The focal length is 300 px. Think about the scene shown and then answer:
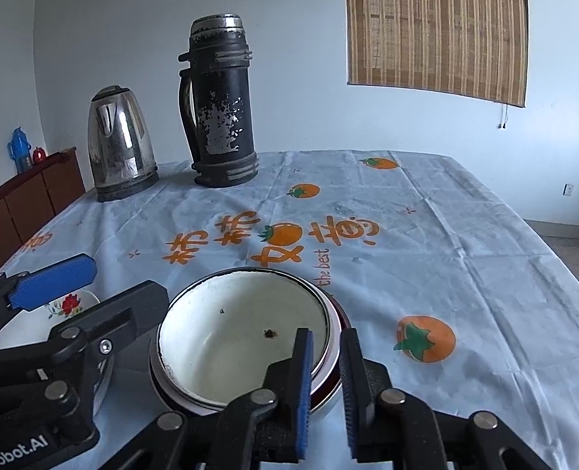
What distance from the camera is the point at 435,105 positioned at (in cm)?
154.7

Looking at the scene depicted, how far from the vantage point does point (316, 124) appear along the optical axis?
5.667ft

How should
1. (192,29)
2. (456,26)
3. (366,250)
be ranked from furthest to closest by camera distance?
1. (456,26)
2. (192,29)
3. (366,250)

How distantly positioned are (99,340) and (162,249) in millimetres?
324

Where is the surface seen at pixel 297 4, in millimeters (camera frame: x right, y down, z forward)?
(0, -1328, 1366)

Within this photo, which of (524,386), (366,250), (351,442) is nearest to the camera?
(351,442)

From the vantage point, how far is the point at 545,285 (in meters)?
0.258

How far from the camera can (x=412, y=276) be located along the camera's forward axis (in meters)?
0.301

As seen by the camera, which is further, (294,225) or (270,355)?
(294,225)

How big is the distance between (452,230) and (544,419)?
284 millimetres

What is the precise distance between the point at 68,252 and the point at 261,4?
1688 millimetres

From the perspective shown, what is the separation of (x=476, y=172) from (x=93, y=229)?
6.636ft

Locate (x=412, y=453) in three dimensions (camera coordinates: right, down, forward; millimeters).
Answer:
(26, 49, 51)

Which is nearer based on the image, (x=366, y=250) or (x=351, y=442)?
(x=351, y=442)

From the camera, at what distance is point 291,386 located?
82mm

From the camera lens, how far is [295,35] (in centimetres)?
147.1

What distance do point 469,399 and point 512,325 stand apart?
0.103 metres

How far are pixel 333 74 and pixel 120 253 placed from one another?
158.6cm

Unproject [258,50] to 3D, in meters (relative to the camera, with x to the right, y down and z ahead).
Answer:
(-0.206, -1.082, 1.540)

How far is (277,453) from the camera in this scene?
2.45 inches

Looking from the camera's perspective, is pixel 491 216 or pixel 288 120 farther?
pixel 288 120

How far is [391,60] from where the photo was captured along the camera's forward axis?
149.3 centimetres

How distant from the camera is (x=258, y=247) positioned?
14.54 inches
